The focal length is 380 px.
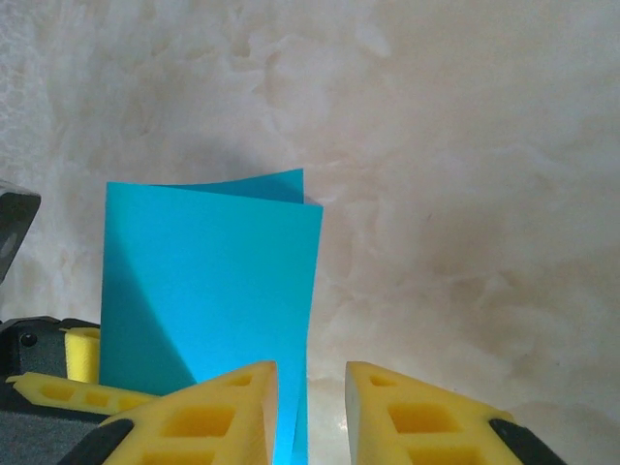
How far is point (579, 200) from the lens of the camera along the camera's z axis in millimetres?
90

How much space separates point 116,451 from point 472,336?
89mm

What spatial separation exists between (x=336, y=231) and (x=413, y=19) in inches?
2.82

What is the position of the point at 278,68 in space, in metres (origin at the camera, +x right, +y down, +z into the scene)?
(-0.013, -0.068, 0.154)

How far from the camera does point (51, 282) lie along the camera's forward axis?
0.310 metres

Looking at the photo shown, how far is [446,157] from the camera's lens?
11.1 cm

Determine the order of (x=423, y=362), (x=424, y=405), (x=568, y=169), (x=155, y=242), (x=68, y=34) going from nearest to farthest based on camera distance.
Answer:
(x=424, y=405), (x=568, y=169), (x=423, y=362), (x=155, y=242), (x=68, y=34)

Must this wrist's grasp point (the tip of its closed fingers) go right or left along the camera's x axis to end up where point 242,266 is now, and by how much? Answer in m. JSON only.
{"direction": "left", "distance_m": 0.025}

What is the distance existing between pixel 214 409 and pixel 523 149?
0.314ft

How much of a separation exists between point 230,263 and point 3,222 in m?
0.085

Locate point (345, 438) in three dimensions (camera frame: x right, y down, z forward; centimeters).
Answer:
(1.2, 6.9, 13.0)

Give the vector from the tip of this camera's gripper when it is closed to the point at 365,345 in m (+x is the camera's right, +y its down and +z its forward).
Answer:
(0.018, 0.001, 0.033)

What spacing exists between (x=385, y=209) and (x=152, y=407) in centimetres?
8.5

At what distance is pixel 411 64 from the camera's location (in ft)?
0.389

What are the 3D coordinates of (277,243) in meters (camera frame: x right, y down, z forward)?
(-0.012, 0.003, 0.139)

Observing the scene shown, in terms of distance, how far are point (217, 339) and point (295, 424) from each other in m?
0.044

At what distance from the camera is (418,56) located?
0.384 ft

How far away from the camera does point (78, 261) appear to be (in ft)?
0.904

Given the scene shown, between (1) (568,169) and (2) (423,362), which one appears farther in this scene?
(2) (423,362)

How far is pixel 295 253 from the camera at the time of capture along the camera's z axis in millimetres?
139

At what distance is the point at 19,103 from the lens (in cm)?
38.0

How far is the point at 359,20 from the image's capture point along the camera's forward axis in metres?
0.131

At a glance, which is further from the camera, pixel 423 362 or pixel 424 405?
pixel 423 362

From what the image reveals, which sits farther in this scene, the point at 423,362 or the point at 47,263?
the point at 47,263

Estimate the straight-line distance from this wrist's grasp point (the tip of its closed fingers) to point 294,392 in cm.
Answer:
5.5

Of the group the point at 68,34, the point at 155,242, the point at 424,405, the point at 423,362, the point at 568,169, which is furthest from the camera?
the point at 68,34

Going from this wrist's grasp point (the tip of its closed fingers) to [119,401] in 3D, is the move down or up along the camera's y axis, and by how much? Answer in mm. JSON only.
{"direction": "down", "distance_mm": 20}
